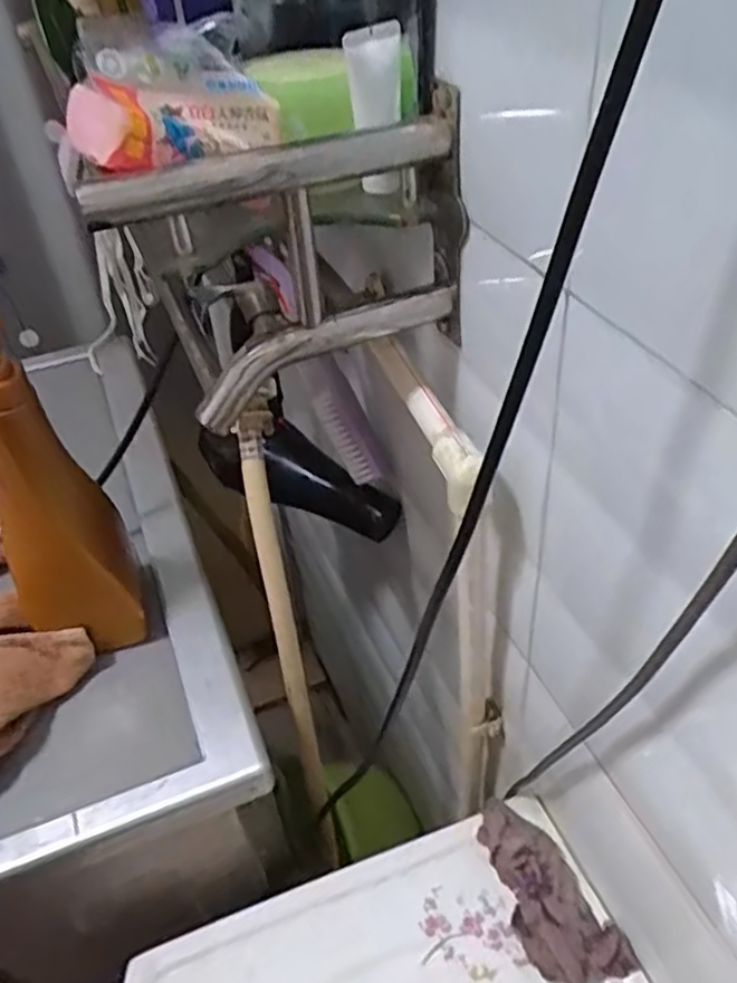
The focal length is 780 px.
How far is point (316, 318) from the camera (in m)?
0.436
